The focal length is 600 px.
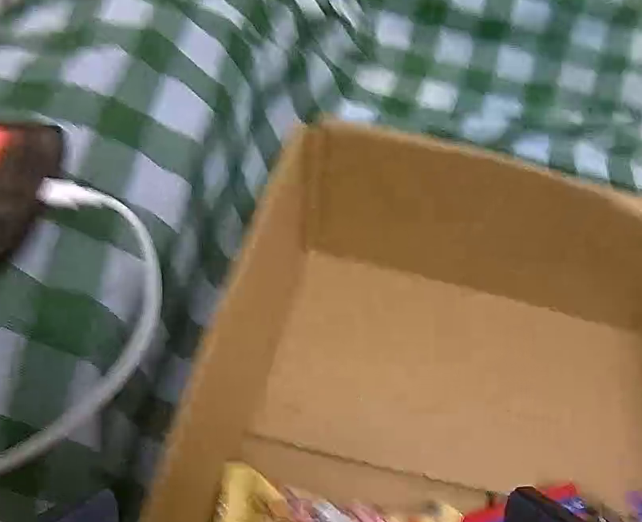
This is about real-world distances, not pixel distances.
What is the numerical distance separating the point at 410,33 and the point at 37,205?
1.441 ft

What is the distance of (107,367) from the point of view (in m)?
0.23

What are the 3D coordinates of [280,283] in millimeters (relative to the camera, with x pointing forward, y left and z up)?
(317, 21, -12)

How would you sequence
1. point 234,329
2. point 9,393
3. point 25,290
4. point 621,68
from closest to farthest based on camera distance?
1. point 9,393
2. point 25,290
3. point 234,329
4. point 621,68

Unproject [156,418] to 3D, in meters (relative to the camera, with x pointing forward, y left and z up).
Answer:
(0.326, 0.096, -0.090)

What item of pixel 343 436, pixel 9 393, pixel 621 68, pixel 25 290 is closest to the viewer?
pixel 9 393

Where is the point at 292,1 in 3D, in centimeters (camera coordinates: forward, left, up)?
(46.1, 2.3, 21.7)

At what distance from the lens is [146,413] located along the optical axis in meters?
0.31

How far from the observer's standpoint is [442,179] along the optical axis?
317mm

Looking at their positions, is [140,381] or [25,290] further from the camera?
[140,381]

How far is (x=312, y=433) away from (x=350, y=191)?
0.14 meters

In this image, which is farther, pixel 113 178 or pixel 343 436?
pixel 343 436

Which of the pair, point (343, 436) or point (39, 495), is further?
point (343, 436)

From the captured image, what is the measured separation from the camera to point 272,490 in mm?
255

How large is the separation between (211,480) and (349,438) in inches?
3.47

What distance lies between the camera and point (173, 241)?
0.29 metres

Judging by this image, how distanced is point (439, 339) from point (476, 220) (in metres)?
0.07

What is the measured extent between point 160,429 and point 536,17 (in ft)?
1.58

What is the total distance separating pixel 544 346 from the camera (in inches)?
13.74

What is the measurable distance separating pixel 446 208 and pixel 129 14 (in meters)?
0.22

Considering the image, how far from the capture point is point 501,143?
507 mm

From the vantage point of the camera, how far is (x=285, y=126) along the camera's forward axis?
0.48 m

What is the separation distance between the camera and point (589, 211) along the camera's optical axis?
304 mm
